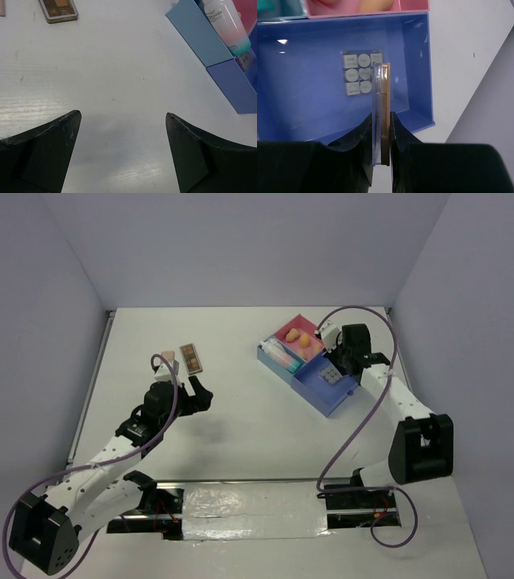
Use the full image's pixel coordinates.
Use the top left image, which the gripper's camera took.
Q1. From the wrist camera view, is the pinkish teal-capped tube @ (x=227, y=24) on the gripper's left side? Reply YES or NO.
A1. NO

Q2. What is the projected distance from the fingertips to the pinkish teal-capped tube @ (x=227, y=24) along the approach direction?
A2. 21.4 cm

